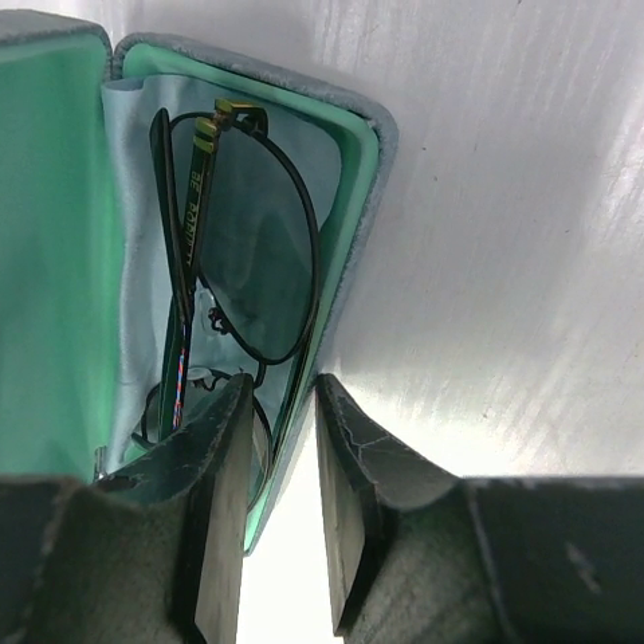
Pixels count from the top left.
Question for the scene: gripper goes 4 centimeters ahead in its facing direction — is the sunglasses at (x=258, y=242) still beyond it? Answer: no
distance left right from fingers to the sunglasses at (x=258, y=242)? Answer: left by 0.7 centimeters
